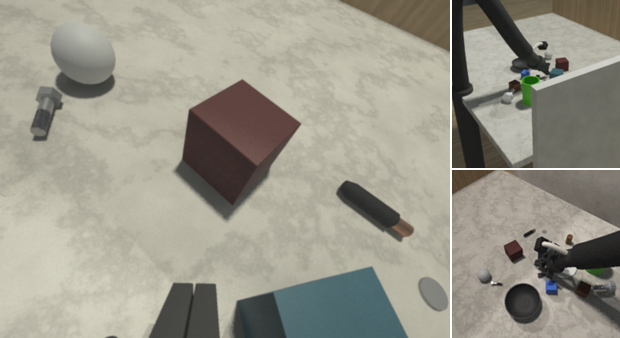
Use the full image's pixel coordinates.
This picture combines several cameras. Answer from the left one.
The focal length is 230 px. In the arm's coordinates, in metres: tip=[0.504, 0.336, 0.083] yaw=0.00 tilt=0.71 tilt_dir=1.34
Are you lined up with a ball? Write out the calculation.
Ball: pixel (82, 52)
Spot straight below the gripper: (191, 299)
Error right in the picture ≈ -0.086 m
Error up in the picture ≈ 0.135 m
Picture right, in the arm's axes = (cos(yaw), sin(yaw)) = (cos(0.00), sin(0.00)) = (1.000, 0.000)
Picture up, in the arm's axes = (-sin(yaw), cos(yaw)) = (0.000, 1.000)
Move = error right * picture right + error up * picture up = -0.086 * (1.000, 0.000) + 0.135 * (0.000, 1.000) = (-0.086, 0.135) m
Goal = tip + move = (0.504, 0.336) + (-0.086, 0.135) = (0.418, 0.471) m
Length of the move = sqrt((-0.086)^2 + 0.135^2) = 0.160 m
Lined up (within 0.02 m)? 0.160 >= 0.02, so no
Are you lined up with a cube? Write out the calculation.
Cube: pixel (236, 138)
Spot straight below the gripper: (191, 299)
Error right in the picture ≈ 0.011 m
Error up in the picture ≈ 0.069 m
Picture right, in the arm's axes = (cos(yaw), sin(yaw)) = (cos(0.00), sin(0.00)) = (1.000, 0.000)
Picture up, in the arm's axes = (-sin(yaw), cos(yaw)) = (0.000, 1.000)
Move = error right * picture right + error up * picture up = 0.011 * (1.000, 0.000) + 0.069 * (0.000, 1.000) = (0.011, 0.069) m
Goal = tip + move = (0.504, 0.336) + (0.011, 0.069) = (0.515, 0.405) m
Length of the move = sqrt(0.011^2 + 0.069^2) = 0.070 m
Lined up (within 0.02 m)? 0.070 >= 0.02, so no
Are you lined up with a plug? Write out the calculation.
Plug: pixel (375, 208)
Spot straight below the gripper: (191, 299)
Error right in the picture ≈ 0.125 m
Error up in the picture ≈ 0.059 m
Picture right, in the arm's axes = (cos(yaw), sin(yaw)) = (cos(0.00), sin(0.00)) = (1.000, 0.000)
Picture up, in the arm's axes = (-sin(yaw), cos(yaw)) = (0.000, 1.000)
Move = error right * picture right + error up * picture up = 0.125 * (1.000, 0.000) + 0.059 * (0.000, 1.000) = (0.125, 0.059) m
Goal = tip + move = (0.504, 0.336) + (0.125, 0.059) = (0.629, 0.395) m
Length of the move = sqrt(0.125^2 + 0.059^2) = 0.138 m
Lined up (within 0.02 m)? 0.138 >= 0.02, so no
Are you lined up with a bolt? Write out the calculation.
Bolt: pixel (45, 110)
Spot straight below the gripper: (191, 299)
Error right in the picture ≈ -0.103 m
Error up in the picture ≈ 0.101 m
Picture right, in the arm's axes = (cos(yaw), sin(yaw)) = (cos(0.00), sin(0.00)) = (1.000, 0.000)
Picture up, in the arm's axes = (-sin(yaw), cos(yaw)) = (0.000, 1.000)
Move = error right * picture right + error up * picture up = -0.103 * (1.000, 0.000) + 0.101 * (0.000, 1.000) = (-0.103, 0.101) m
Goal = tip + move = (0.504, 0.336) + (-0.103, 0.101) = (0.401, 0.437) m
Length of the move = sqrt((-0.103)^2 + 0.101^2) = 0.144 m
Lined up (within 0.02 m)? 0.144 >= 0.02, so no
